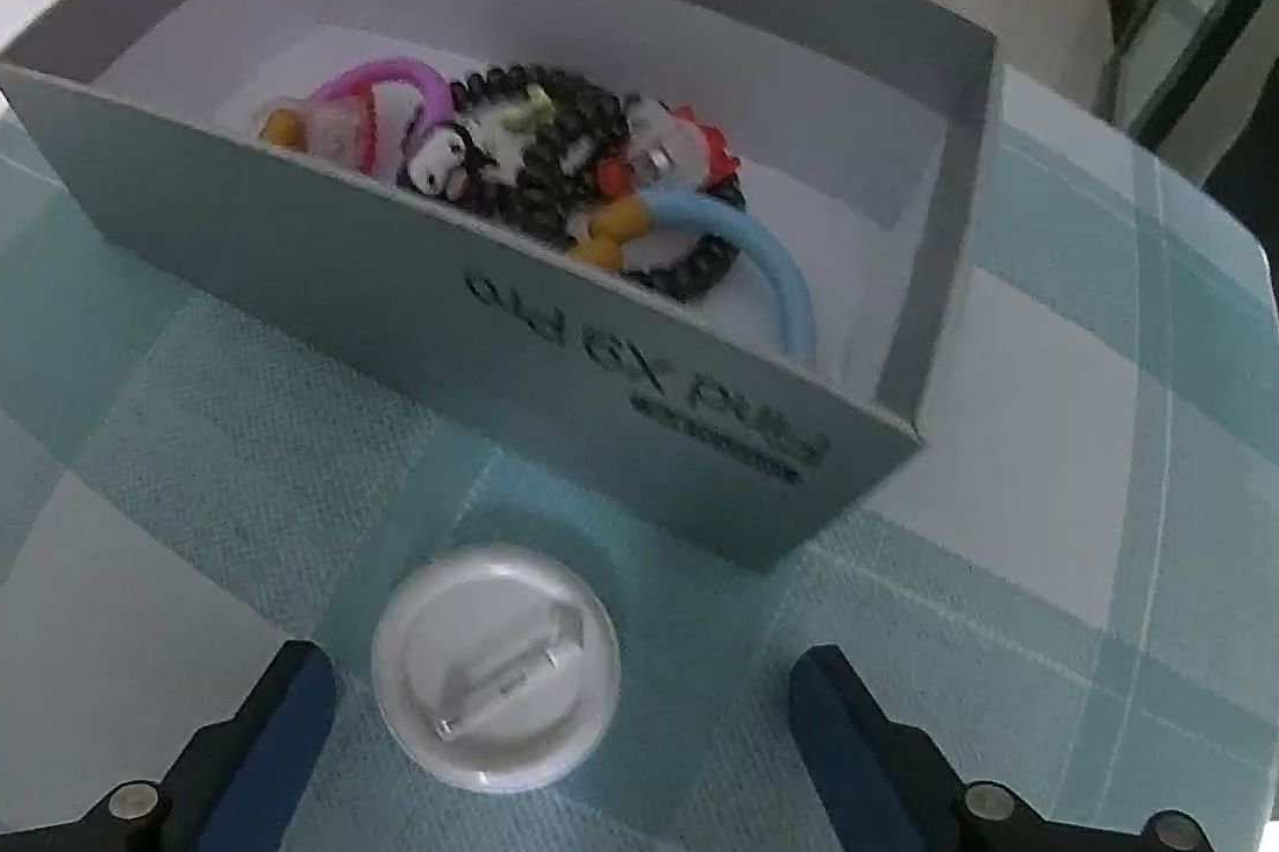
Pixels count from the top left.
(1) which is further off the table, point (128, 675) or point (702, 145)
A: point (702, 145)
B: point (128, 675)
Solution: A
